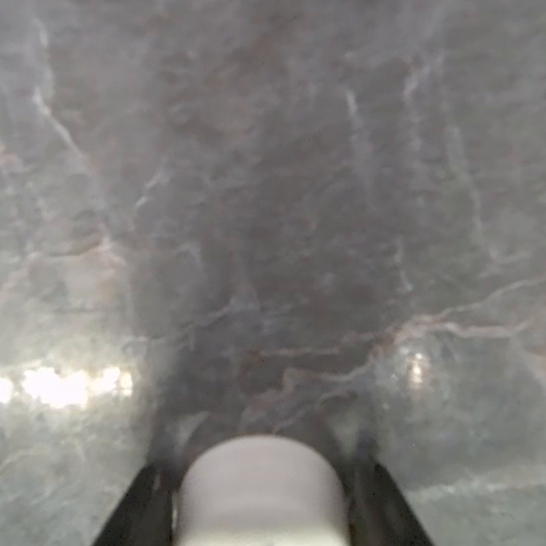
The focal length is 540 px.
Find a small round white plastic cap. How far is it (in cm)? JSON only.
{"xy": [260, 540], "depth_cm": 8.1}
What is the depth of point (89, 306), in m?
0.081
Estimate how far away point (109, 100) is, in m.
0.071
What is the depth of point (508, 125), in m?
0.072
